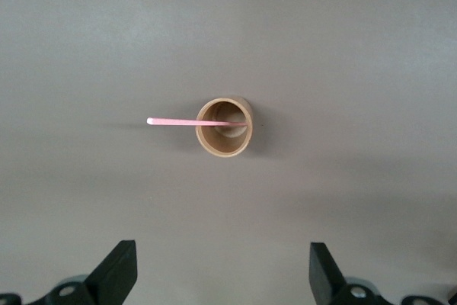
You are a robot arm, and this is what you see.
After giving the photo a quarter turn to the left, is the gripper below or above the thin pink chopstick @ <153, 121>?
Above
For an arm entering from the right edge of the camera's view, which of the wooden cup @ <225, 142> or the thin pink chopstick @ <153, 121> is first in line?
The wooden cup
